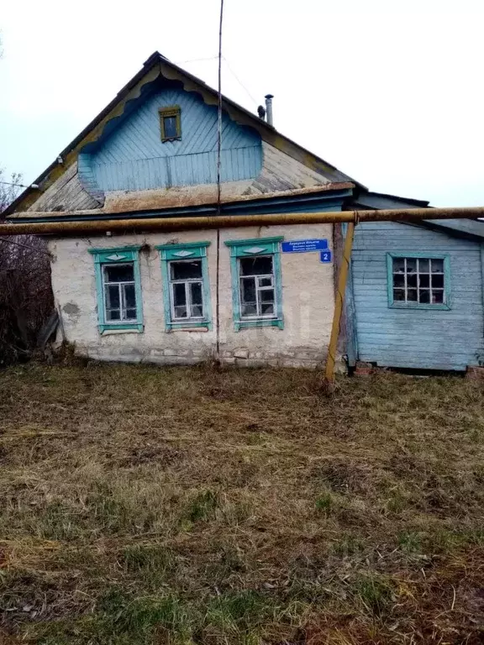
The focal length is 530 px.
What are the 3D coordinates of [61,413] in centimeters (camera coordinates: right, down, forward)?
(-224, 113, 654)

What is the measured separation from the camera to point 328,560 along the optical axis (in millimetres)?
3018

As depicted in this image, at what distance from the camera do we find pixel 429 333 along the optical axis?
25.6 ft

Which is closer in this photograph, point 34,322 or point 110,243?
point 110,243

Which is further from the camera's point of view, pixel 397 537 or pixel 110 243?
pixel 110 243

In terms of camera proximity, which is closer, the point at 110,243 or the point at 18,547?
the point at 18,547

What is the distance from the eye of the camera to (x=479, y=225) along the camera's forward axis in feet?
23.8

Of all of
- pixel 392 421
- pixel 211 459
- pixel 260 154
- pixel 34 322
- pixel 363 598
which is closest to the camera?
pixel 363 598

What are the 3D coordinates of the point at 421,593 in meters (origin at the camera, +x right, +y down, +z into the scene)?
(0.92, 1.40, 2.71)

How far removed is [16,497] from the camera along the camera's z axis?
4.06 metres

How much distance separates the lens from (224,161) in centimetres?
840

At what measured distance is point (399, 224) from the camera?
25.5 ft

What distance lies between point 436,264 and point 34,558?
259 inches

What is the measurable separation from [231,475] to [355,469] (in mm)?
1034

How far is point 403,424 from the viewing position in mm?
5582

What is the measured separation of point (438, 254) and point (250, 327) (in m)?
3.06

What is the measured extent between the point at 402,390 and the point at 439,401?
64cm

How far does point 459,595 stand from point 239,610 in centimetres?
113

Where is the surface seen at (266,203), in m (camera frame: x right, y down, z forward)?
(0.38, -1.85, 8.16)

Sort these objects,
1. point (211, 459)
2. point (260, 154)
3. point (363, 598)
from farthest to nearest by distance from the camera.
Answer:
point (260, 154), point (211, 459), point (363, 598)

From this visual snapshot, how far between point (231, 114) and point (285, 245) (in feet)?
7.05

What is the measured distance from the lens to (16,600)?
9.21 ft

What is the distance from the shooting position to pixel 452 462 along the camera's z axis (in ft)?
14.8
